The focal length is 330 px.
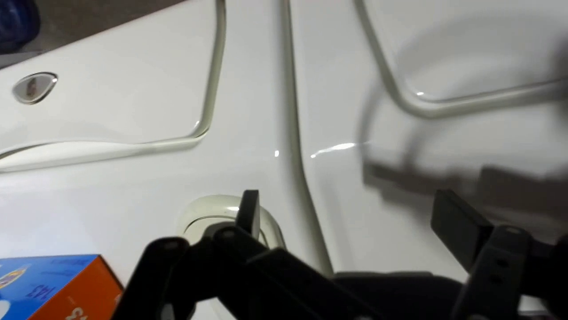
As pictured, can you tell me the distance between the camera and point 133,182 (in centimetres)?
36.5

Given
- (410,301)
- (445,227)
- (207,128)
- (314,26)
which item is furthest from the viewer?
(207,128)

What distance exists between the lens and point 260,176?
296mm

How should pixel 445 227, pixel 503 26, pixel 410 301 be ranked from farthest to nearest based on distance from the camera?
pixel 503 26, pixel 445 227, pixel 410 301

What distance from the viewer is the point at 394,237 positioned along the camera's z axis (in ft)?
0.902

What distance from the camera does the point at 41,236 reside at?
0.495m

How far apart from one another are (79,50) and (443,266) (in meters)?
0.477

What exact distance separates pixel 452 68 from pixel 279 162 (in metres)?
0.149

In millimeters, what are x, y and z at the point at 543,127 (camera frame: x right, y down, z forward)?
(162, -22, 205)

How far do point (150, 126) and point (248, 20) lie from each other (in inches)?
5.78

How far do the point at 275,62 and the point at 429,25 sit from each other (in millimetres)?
122

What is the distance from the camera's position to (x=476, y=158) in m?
0.226

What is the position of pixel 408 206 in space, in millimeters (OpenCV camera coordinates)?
(97, 35, 258)

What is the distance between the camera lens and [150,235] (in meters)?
0.394

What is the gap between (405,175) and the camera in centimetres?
24.8

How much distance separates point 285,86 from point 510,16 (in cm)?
16.1

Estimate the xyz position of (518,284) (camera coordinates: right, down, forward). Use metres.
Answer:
(0.060, 0.031, 0.084)

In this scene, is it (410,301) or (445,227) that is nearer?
(410,301)

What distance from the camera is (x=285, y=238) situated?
31.3 centimetres

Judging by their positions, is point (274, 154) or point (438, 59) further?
point (274, 154)

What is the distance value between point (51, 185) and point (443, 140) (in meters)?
0.463

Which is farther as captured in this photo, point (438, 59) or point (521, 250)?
point (438, 59)

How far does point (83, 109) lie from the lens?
0.388 metres
